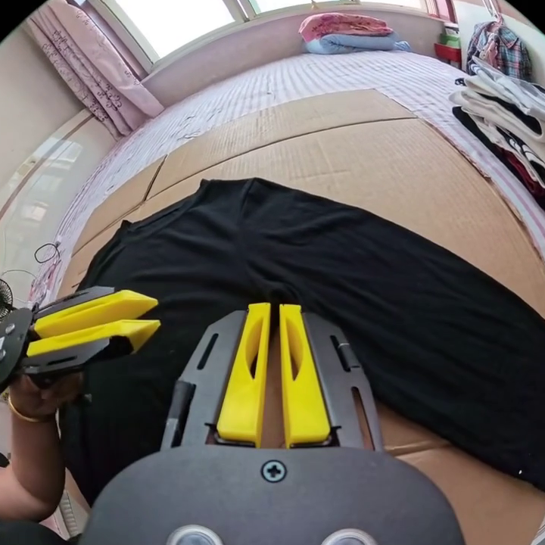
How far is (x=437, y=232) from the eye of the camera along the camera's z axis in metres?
0.176

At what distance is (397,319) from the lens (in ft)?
0.493

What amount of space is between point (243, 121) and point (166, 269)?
459 millimetres

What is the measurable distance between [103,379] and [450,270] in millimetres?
445

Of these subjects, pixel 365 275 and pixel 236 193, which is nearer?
pixel 365 275

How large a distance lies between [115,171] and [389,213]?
1.334 metres

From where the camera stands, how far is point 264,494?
0.031 meters

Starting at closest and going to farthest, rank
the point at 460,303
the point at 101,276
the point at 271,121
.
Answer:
1. the point at 460,303
2. the point at 101,276
3. the point at 271,121

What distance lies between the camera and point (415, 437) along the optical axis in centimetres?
10.1

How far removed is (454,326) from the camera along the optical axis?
12.8cm

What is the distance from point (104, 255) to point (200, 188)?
0.280m

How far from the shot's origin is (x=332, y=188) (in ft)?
0.830

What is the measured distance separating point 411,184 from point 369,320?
0.599 ft

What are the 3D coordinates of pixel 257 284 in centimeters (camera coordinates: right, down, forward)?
(-1.5, 1.1, 20.9)

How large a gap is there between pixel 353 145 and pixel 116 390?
1.609ft

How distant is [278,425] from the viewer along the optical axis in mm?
141

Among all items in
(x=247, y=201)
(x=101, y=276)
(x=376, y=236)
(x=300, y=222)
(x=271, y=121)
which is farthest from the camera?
(x=271, y=121)

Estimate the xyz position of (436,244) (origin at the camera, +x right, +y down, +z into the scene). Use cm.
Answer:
(15.6, -3.3, 16.9)

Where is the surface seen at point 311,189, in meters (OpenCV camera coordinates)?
(0.049, -0.108, 0.265)

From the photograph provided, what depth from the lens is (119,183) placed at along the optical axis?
75.5 cm

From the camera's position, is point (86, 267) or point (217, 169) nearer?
point (217, 169)

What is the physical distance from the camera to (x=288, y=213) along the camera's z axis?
0.816 ft
